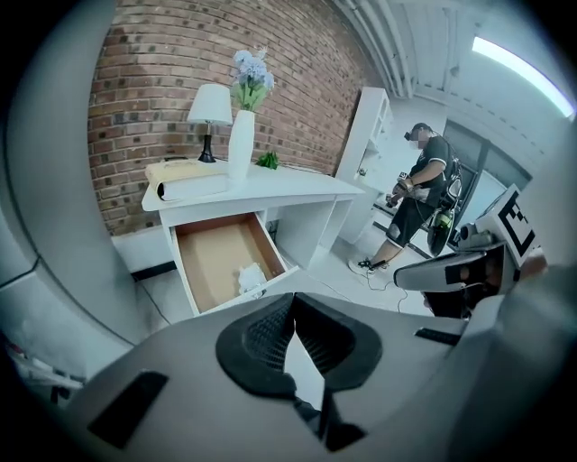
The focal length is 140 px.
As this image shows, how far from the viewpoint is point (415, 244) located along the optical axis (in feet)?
6.75

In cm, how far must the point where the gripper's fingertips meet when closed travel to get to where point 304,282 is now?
99.4

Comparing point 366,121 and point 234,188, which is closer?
point 234,188

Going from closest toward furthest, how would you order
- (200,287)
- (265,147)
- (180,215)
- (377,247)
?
1. (180,215)
2. (200,287)
3. (265,147)
4. (377,247)

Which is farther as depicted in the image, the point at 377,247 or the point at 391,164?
the point at 391,164

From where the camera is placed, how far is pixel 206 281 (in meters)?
0.38

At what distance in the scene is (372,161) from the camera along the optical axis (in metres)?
1.81

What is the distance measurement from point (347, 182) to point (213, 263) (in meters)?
1.66

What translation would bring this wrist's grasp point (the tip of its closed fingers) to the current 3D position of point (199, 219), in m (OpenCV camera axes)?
(-0.252, -0.079, 0.219)

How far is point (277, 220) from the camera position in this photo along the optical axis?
1.25 meters

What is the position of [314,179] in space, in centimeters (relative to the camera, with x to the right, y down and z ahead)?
(14.7, -30.5, 79.3)

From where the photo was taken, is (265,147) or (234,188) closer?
(234,188)

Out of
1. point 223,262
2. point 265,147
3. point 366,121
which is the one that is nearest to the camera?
point 223,262

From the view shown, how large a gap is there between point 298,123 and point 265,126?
323mm

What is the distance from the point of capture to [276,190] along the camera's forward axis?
1.337 ft

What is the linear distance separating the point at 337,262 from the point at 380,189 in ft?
3.08

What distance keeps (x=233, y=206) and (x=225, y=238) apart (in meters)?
0.18

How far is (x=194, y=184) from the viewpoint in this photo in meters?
0.23

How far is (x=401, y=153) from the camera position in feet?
6.18

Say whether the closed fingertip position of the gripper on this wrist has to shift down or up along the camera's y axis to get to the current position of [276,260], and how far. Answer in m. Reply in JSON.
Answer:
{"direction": "down", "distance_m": 0.055}

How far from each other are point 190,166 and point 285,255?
1.06m

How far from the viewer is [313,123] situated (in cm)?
103.7

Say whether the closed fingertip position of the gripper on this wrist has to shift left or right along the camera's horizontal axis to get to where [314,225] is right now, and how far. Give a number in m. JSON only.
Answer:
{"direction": "right", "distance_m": 0.167}

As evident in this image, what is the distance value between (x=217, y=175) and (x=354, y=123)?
5.867ft

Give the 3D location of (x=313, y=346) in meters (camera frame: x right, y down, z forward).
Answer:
(0.016, 0.081, 0.076)

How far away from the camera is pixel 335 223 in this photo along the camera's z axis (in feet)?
3.79

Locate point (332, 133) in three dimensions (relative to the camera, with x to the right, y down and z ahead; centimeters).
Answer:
(45.8, -103.6, 127.1)
